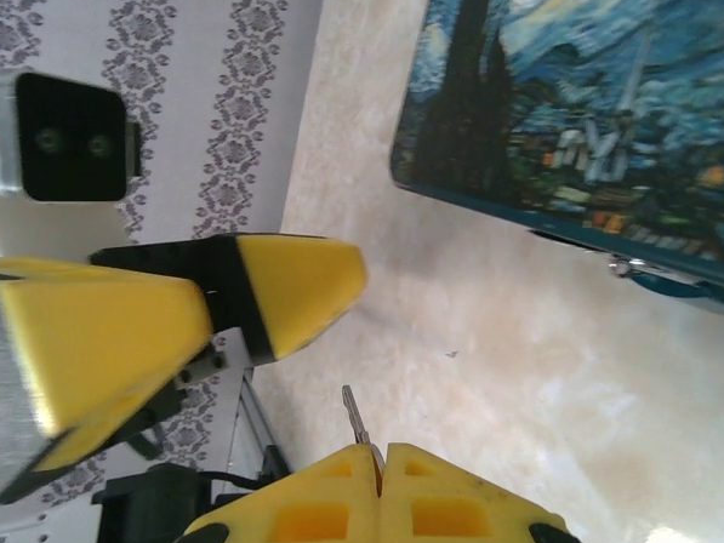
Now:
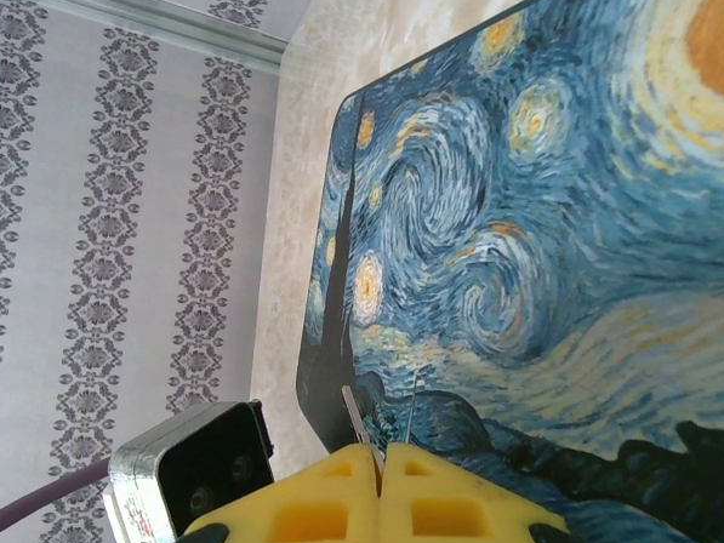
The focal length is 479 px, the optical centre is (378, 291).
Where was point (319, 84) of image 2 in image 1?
out of view
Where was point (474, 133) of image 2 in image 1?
out of view
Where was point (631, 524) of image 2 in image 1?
moved
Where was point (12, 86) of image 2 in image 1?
out of view
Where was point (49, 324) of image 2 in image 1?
hidden
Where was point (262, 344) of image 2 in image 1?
[300, 177]
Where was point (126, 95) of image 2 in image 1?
out of view
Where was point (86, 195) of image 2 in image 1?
out of view
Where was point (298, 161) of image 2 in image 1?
out of view
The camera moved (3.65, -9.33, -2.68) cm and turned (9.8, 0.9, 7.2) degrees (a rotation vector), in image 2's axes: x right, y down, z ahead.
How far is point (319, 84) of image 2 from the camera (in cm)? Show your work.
Match in image 1: out of view, so can't triangulate
Depth by eye ~ 50.1 cm
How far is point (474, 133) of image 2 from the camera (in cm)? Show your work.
Match in image 1: out of view, so can't triangulate
Depth by eye ~ 10.2 cm
